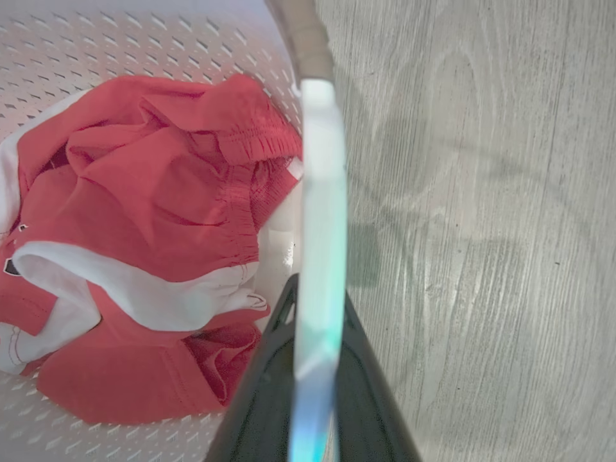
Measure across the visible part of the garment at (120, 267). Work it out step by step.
Physical size ≈ 19.6 cm
Opposite edges: (86, 419), (163, 79)
Apparent size = √((163 - 86)² + (419 - 79)²) = 349 px
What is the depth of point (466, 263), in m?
0.229
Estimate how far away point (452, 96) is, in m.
0.222
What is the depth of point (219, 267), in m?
0.179
